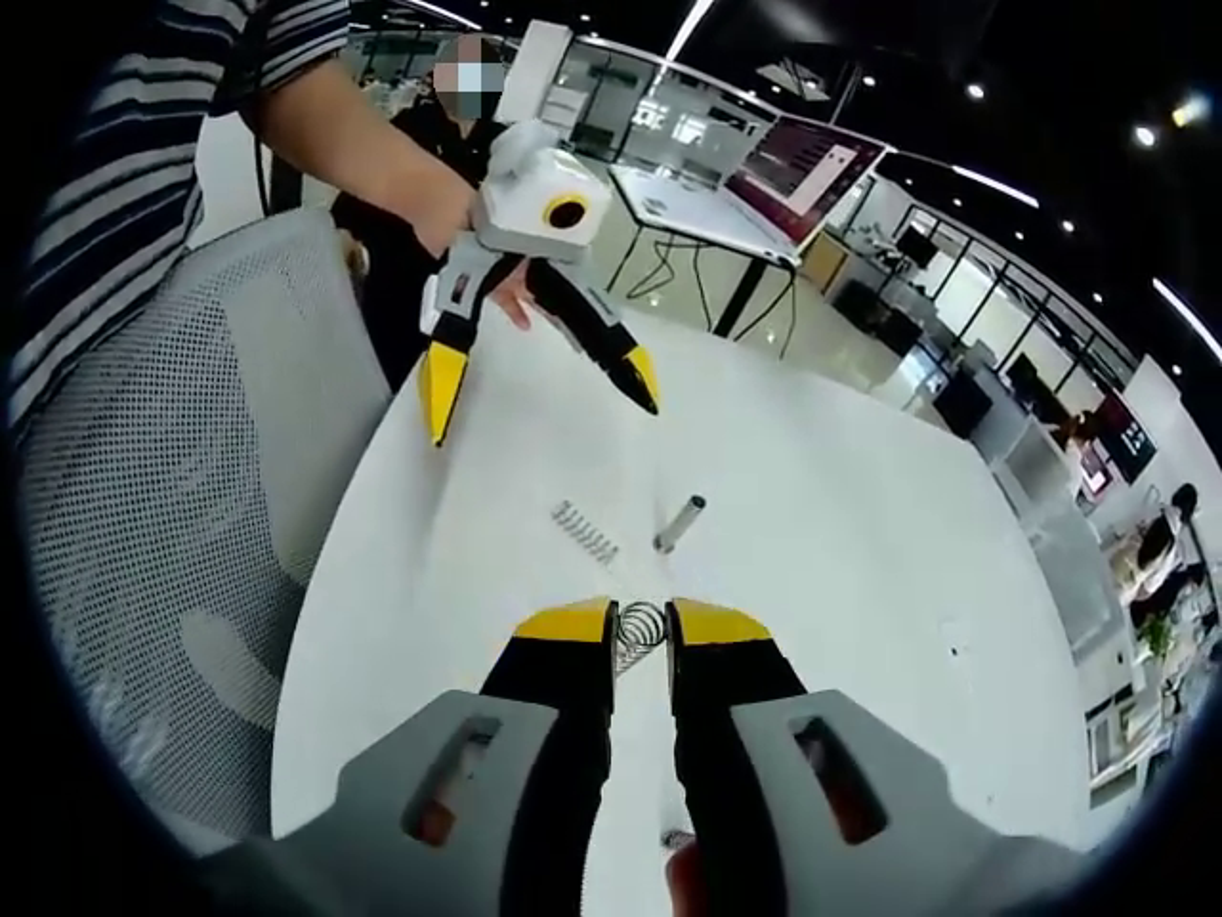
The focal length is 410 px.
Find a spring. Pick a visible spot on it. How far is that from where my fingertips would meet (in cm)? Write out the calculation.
Where the fingertips would meet: pixel (641, 623), depth: about 12.5 cm
Spring: pixel (566, 514), depth: about 29.0 cm
Forward = object depth - fingertip depth = 29.0 - 12.5 = 16.5 cm
Right of the fingertips: about -5.0 cm
Down from the fingertips: about -0.6 cm
Distance = sqrt(forward^2 + right^2 + down^2) = sqrt(16.5^2 + (-5.0)^2 + (-0.6)^2) = 17.3 cm
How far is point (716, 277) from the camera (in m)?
2.87
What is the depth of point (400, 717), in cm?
14.7
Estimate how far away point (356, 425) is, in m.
0.26
